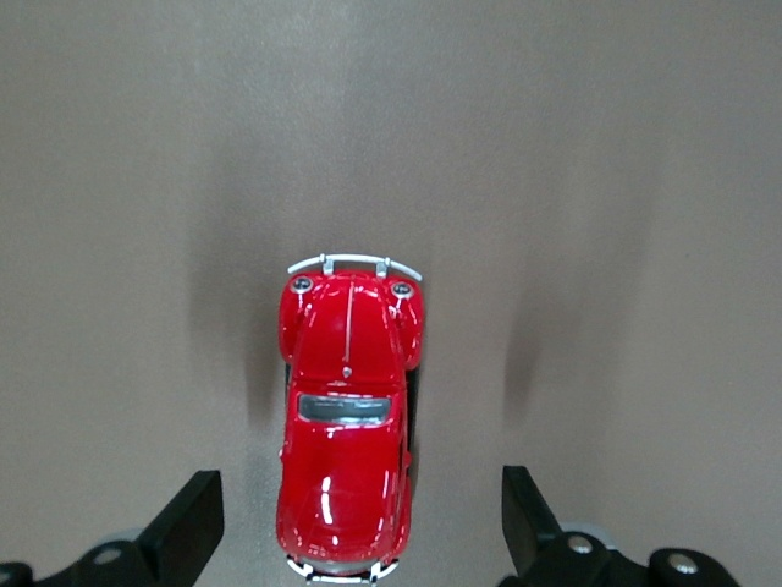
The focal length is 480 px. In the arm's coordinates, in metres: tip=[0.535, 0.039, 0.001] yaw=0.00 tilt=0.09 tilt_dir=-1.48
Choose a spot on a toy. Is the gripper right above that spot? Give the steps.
Toy: pixel (345, 429)
Spot straight below the gripper: (365, 478)
Offset right in the picture ≈ -0.004 m
Offset up in the picture ≈ 0.028 m
Picture right, in the arm's axes = (cos(yaw), sin(yaw)) = (cos(0.00), sin(0.00)) = (1.000, 0.000)
Picture up, in the arm's axes = (-sin(yaw), cos(yaw)) = (0.000, 1.000)
Move = offset right × picture right + offset up × picture up = -0.004 × (1.000, 0.000) + 0.028 × (0.000, 1.000) = (-0.004, 0.028) m
New position = tip + move = (0.535, 0.039) + (-0.004, 0.028) = (0.531, 0.067) m
Length of the move = √((-0.004)² + 0.028²) = 0.028 m
Lined up (within 0.02 m)? 0.028 ≥ 0.02, so no
